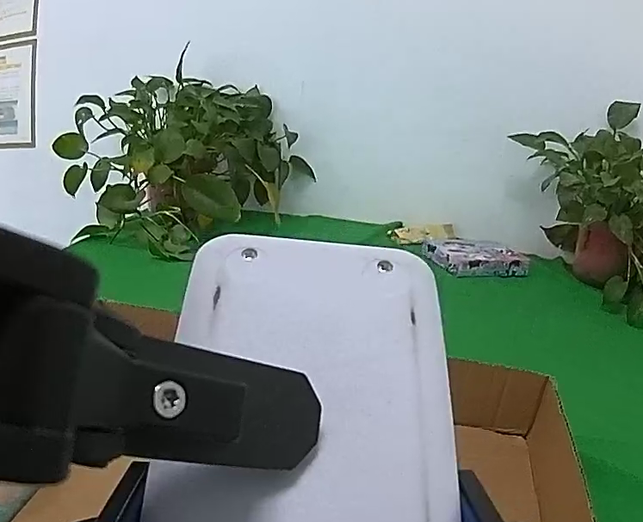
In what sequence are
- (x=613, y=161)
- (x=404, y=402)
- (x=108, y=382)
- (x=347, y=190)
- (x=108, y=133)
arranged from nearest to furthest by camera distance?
(x=108, y=382) < (x=404, y=402) < (x=613, y=161) < (x=108, y=133) < (x=347, y=190)

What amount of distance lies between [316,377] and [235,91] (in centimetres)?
114.7

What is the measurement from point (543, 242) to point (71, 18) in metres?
1.301

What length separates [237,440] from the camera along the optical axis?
0.278 feet

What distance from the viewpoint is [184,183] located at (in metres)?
0.947

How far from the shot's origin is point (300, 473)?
9.9 centimetres

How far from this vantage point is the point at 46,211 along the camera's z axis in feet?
4.441

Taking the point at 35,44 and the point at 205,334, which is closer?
the point at 205,334

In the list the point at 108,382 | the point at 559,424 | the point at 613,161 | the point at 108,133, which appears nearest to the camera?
the point at 108,382

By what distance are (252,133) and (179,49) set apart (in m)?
0.318

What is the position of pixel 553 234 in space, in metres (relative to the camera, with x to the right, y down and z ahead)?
(0.529, -0.073, 1.129)

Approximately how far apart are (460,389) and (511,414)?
0.058 m

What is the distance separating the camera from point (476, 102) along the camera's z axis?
108.7 cm

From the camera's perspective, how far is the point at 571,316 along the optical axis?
2.648 ft

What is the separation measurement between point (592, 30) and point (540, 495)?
1.023 m

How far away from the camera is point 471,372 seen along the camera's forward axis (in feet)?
1.499

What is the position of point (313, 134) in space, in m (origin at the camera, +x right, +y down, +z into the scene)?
(-0.016, -0.287, 1.175)

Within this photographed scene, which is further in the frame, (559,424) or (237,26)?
(237,26)

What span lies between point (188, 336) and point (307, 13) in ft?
3.698

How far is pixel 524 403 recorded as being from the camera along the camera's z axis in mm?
451

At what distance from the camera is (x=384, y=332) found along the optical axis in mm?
125

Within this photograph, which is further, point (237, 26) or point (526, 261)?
point (237, 26)

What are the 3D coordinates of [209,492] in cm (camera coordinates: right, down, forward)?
(-2.2, 4.5, 9.4)
